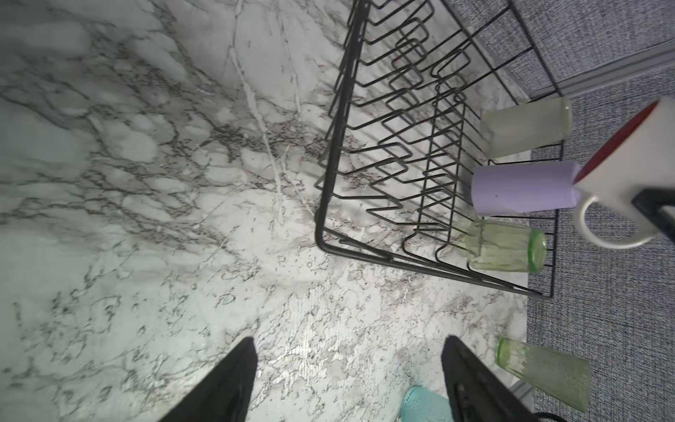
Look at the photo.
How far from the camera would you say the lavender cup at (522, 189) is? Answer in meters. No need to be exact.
0.36m
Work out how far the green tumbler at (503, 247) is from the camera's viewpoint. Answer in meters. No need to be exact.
0.36m
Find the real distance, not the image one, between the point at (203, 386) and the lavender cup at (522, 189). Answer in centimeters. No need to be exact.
43cm
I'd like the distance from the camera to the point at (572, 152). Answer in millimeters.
643mm
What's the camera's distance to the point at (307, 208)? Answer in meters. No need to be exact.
0.26m
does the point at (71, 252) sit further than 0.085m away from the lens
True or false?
true
